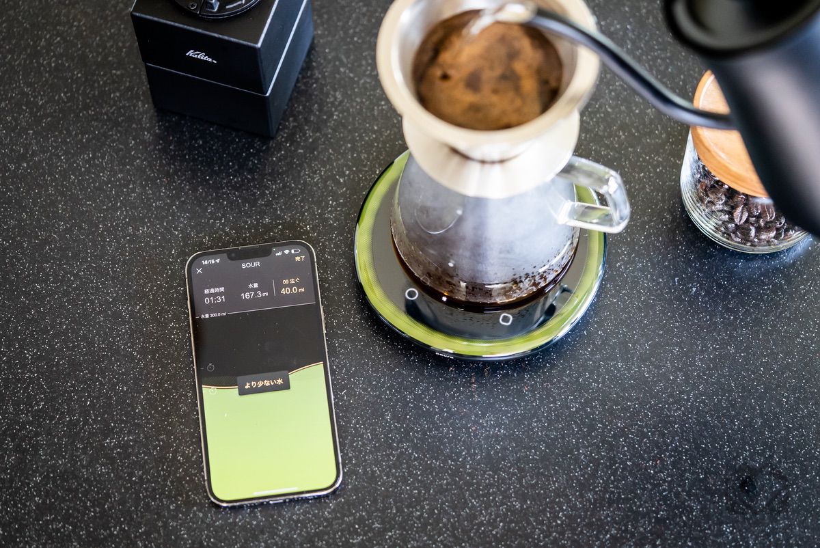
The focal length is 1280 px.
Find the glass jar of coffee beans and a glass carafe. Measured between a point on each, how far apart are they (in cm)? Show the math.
Glass jar of coffee beans: pixel (730, 186), depth ≈ 70.7 cm
Glass carafe: pixel (499, 233), depth ≈ 65.7 cm
Gap in the image plane ≈ 13.4 cm
Depth gap = 70.7 − 65.7 = 5.0 cm
Straight-line distance = √(gap in the image plane² + depth gap²) = √(13.4² + 5.0²) = 14.3 cm
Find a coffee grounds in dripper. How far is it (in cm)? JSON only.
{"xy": [485, 74], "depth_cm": 56.5}
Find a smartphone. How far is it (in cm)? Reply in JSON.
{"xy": [262, 374], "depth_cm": 71.0}
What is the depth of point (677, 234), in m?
0.749
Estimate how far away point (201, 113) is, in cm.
76.5
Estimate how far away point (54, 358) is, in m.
0.722
